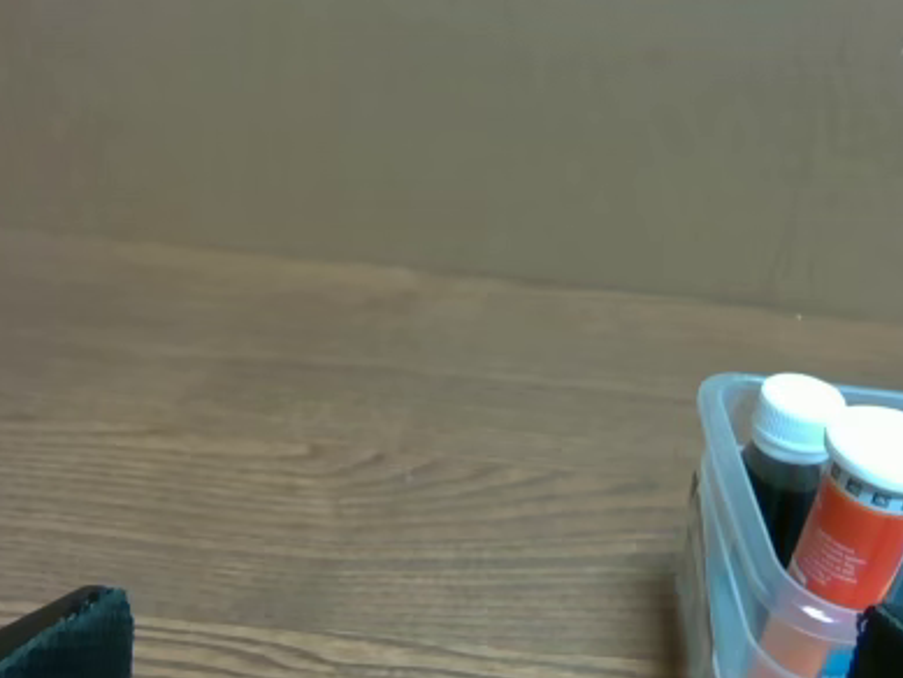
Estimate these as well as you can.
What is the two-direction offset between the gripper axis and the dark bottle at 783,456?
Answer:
right: 4.1 inches and down: 2.9 inches
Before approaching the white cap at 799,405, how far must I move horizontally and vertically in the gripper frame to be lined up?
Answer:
right: 4.3 inches and down: 2.2 inches
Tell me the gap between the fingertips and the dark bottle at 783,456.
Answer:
about 7.8 inches
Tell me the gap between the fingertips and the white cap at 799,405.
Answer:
about 7.9 inches
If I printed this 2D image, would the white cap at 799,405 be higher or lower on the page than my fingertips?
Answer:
higher
